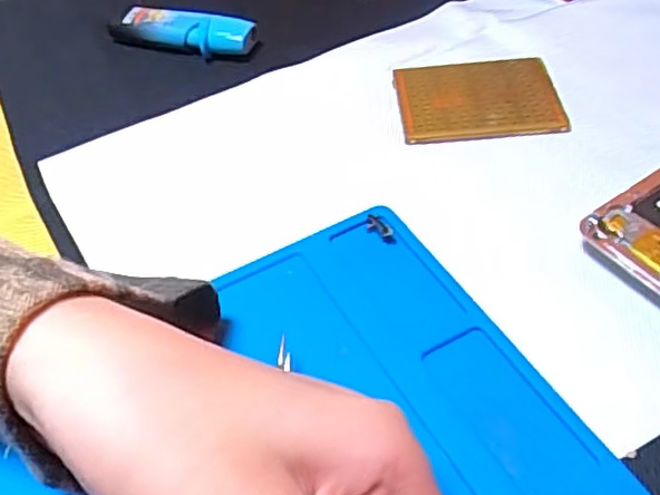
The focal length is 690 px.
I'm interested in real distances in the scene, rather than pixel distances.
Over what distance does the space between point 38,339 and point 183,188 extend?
227 mm

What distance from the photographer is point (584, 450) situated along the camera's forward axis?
0.208m

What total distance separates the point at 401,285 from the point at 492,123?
100 millimetres

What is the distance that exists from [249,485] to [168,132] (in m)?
0.242

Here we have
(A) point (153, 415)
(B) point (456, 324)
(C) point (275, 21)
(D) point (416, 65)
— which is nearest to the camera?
(A) point (153, 415)

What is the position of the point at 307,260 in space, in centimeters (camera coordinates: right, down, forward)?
(-0.9, 0.5, 26.6)

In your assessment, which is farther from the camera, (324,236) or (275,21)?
(275,21)

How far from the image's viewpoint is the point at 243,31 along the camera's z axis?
1.184 ft

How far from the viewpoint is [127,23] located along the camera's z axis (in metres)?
0.375

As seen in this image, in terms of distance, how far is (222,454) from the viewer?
0.466ft

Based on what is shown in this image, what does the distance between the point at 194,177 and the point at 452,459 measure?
22.1cm

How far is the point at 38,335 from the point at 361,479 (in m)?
0.079

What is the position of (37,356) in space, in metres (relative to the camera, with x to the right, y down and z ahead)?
(-0.064, 0.024, 0.151)

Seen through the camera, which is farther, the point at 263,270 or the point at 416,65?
the point at 416,65

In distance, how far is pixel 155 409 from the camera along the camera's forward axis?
0.146 meters

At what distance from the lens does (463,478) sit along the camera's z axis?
0.672 ft

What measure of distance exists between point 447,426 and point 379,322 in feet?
0.151

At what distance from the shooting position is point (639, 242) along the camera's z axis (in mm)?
248

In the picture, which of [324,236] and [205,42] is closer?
[324,236]

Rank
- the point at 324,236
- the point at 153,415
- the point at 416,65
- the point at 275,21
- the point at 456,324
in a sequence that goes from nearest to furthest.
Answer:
the point at 153,415 < the point at 456,324 < the point at 324,236 < the point at 416,65 < the point at 275,21

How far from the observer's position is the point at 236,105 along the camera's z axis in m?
0.354

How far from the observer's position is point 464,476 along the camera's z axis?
206mm

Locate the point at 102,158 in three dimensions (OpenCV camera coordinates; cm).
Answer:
(-11.2, -4.3, 33.7)
